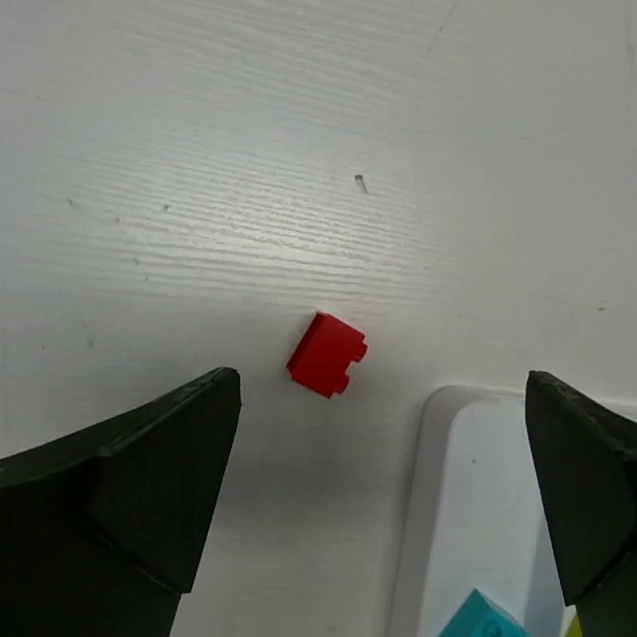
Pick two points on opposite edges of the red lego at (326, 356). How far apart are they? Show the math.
Real size: about 3.1 cm
Edge pixels: (309, 388), (345, 324)
Size in pixels = sqrt((345 - 309)^2 + (388 - 324)^2) = 73 px
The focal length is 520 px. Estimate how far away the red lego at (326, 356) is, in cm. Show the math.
Distance = focal length * real size / size in pixels = 520 * 3.1 / 73 = 22.1 cm
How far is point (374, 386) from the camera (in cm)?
25.7
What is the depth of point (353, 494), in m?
0.26
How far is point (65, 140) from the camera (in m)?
0.21
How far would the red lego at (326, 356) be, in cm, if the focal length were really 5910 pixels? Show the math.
Distance = focal length * real size / size in pixels = 5910 * 3.1 / 73 = 251.0 cm
